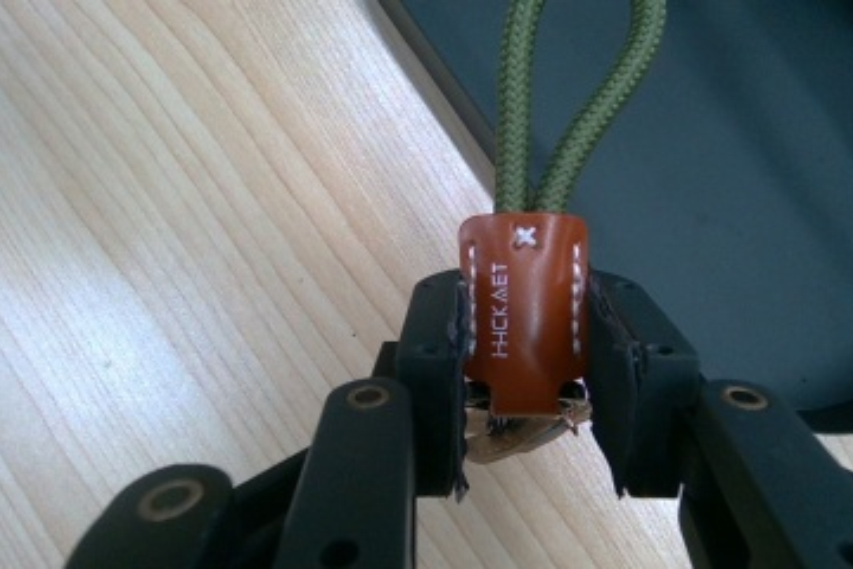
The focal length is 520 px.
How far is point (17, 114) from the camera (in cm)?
18.2
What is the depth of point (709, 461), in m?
0.066
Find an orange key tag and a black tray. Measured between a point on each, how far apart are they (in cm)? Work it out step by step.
Orange key tag: pixel (524, 261), depth ≈ 9.1 cm
Black tray: pixel (775, 200), depth ≈ 18.5 cm
Offset in the image plane ≈ 10.2 cm
Depth offset = 18.5 - 9.1 = 9.4 cm
Total distance = √(offset in the image plane² + depth offset²) = √(10.2² + 9.4²) = 13.9 cm
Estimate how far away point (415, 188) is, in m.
0.184
